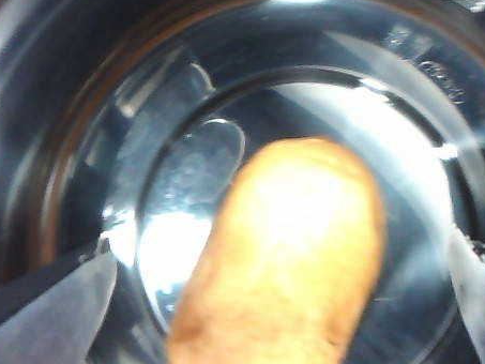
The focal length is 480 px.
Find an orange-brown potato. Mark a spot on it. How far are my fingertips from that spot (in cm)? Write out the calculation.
Where the fingertips would meet: pixel (285, 250), depth ≈ 13.4 cm
Orange-brown potato: pixel (277, 266), depth ≈ 12.8 cm
Forward = object depth − fingertip depth = 12.8 − 13.4 = -0.6 cm
Right of the fingertips ≈ -0.2 cm
Down from the fingertips ≈ 0.3 cm
Total distance = √(forward² + right² + down²) = √((-0.6)² + (-0.2)² + 0.3²) = 0.7 cm
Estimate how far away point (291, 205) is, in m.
0.130
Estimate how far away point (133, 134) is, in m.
0.189
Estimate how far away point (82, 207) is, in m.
0.180
